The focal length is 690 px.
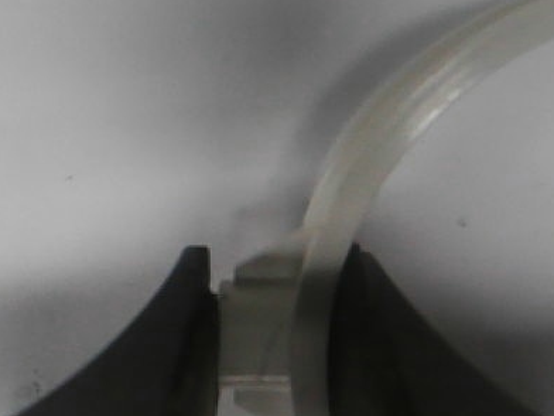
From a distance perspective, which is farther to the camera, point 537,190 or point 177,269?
point 537,190

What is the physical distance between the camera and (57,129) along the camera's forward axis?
13.8cm

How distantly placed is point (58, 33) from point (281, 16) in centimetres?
4.4

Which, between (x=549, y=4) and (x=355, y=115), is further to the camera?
(x=355, y=115)

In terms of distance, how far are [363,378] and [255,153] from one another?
0.183 ft

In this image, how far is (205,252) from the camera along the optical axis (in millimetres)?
123

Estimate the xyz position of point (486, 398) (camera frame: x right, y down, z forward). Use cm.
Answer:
(2.3, 2.1, 8.0)

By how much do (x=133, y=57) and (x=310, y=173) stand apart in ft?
0.140

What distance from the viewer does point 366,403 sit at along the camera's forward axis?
0.098 meters

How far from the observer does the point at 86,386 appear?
80 mm

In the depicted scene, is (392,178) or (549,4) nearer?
(549,4)

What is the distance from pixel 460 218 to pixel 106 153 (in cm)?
7.4

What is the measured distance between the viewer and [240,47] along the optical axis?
0.451 feet

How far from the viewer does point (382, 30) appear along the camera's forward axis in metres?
0.138

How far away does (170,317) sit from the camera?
0.099 m

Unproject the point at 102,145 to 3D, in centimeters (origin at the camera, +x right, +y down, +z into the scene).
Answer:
(-3.5, -1.3, 13.9)

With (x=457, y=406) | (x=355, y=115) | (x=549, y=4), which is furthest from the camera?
(x=355, y=115)

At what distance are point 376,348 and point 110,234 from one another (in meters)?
0.067

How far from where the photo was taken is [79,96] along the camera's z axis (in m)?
0.137

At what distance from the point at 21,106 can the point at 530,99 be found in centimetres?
10.4

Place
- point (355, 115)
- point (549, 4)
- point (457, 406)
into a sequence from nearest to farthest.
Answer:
point (457, 406), point (549, 4), point (355, 115)

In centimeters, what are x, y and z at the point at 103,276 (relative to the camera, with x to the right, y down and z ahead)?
(-3.5, 1.4, 14.3)

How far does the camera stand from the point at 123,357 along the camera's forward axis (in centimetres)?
8.7
